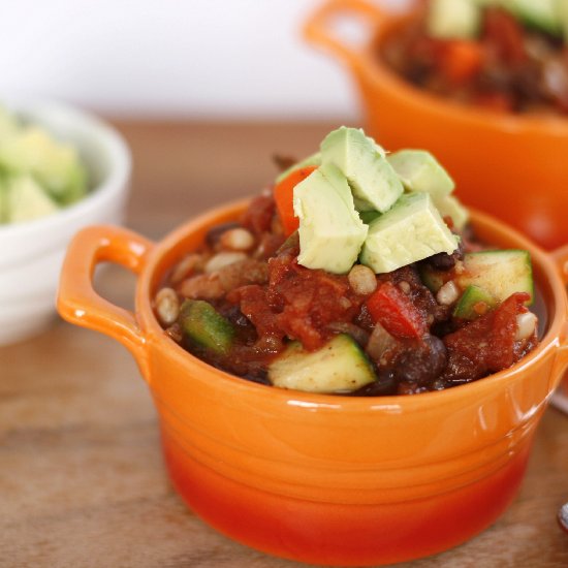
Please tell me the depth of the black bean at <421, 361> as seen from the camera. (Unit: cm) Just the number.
33.2
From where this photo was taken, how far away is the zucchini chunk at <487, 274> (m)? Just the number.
0.352
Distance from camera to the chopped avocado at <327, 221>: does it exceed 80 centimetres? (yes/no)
No
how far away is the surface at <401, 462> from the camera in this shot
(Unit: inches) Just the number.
13.0
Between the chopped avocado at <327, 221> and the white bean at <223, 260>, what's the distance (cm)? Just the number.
4.3
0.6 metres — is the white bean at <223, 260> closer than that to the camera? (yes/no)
Yes
